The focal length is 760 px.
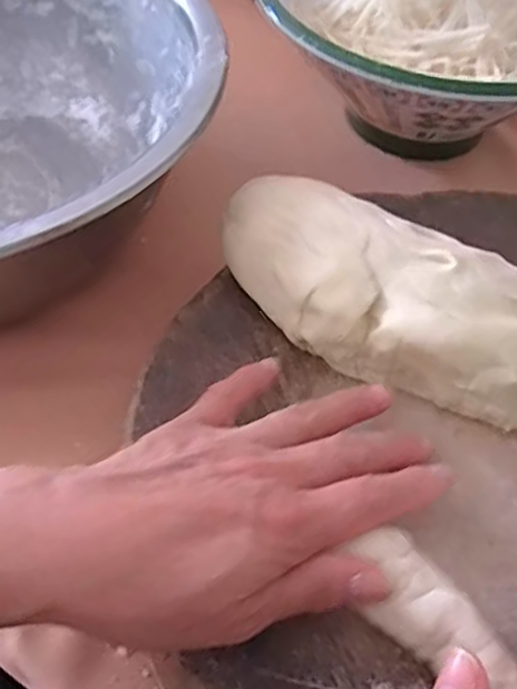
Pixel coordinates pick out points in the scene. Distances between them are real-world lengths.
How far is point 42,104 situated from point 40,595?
40.8cm

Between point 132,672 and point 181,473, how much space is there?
3.82 inches

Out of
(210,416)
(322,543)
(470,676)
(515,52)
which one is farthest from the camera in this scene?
(515,52)

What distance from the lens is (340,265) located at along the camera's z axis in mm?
339

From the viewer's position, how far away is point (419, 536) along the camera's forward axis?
0.992 feet

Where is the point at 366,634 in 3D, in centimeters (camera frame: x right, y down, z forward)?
(4.0, 10.7, 27.6)

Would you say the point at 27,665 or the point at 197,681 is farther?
the point at 27,665

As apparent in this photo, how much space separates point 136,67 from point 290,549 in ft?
1.195

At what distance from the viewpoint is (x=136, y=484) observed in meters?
0.254

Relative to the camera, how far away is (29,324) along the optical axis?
0.404m

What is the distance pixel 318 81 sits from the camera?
0.584 metres

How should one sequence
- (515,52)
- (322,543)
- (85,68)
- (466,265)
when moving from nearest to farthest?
(322,543) → (466,265) → (515,52) → (85,68)

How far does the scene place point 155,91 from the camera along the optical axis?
491 millimetres

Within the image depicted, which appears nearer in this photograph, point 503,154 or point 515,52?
point 515,52

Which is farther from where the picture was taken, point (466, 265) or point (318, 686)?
point (466, 265)

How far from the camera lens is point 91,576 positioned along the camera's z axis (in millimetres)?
230

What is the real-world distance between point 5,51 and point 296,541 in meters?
0.444

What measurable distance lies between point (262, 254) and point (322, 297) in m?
0.040

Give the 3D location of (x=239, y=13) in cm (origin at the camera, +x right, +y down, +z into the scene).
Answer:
(-1.5, -25.9, 60.6)

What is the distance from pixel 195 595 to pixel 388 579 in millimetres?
71

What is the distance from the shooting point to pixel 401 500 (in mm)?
282

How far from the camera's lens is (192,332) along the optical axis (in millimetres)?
362

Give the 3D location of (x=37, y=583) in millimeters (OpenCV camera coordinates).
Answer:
(-66, 71, 227)
